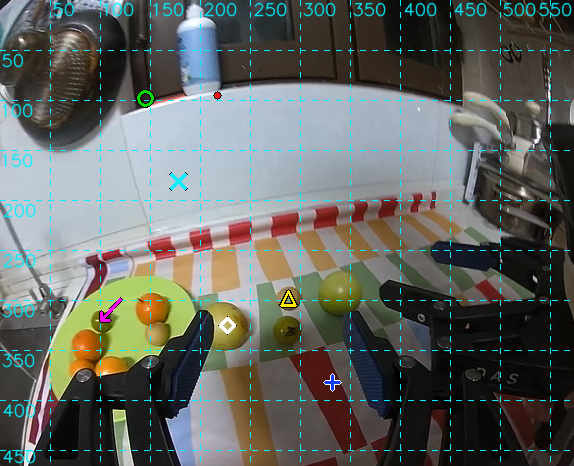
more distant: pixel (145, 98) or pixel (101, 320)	Pixel (145, 98).
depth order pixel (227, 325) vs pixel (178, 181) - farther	Pixel (178, 181).
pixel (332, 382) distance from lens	19 centimeters.
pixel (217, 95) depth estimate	31 centimeters.
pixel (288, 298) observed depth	27 centimeters.
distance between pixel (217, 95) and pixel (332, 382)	39 centimeters.
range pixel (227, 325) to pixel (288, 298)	8 centimeters.
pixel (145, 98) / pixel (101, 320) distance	36 centimeters.
